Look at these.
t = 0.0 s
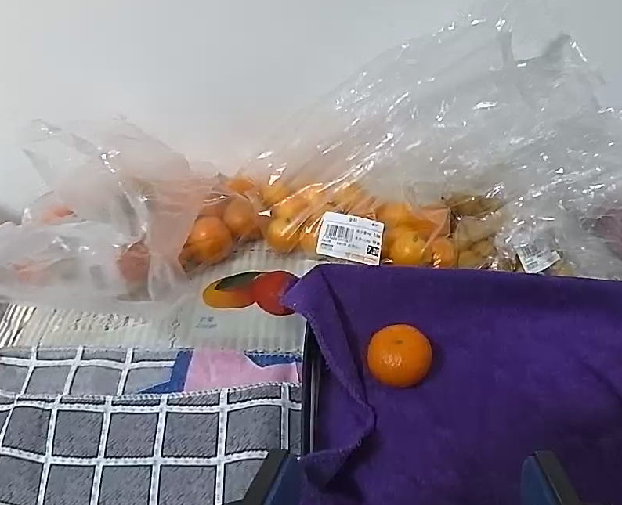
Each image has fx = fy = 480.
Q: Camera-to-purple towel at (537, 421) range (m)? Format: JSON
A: {"answer_m": 0.279}
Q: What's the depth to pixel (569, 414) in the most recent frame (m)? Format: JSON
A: {"answer_m": 0.281}
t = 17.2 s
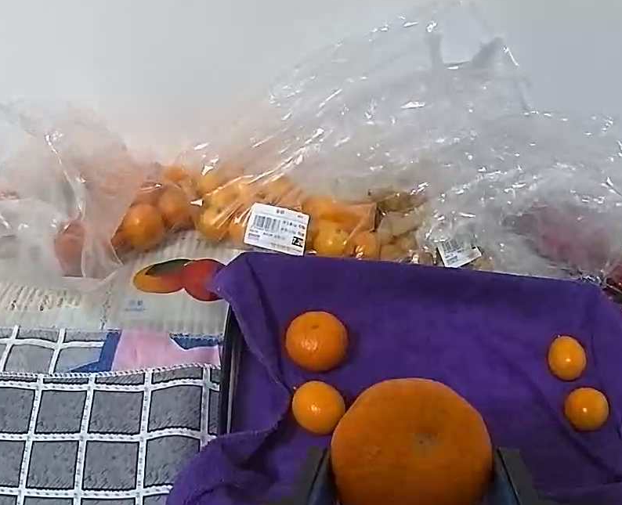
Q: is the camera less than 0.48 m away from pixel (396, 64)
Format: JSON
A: {"answer": true}
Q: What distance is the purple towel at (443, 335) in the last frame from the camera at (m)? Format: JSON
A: {"answer_m": 0.364}
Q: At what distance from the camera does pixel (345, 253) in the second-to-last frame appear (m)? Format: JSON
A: {"answer_m": 0.396}
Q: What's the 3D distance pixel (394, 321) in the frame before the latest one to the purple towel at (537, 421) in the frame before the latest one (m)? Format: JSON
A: {"answer_m": 0.126}
